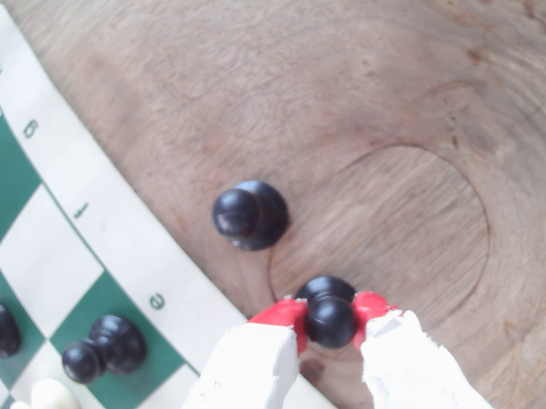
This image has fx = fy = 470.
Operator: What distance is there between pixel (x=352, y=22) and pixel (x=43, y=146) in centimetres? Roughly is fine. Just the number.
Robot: 11
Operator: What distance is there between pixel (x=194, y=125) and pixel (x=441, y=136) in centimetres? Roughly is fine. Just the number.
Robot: 7
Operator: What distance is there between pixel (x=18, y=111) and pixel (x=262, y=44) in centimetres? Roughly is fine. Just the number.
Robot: 9
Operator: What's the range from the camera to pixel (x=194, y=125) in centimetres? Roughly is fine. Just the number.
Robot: 14
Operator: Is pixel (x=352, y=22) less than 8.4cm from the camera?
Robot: no
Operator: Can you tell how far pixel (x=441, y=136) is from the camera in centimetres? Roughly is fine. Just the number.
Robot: 13
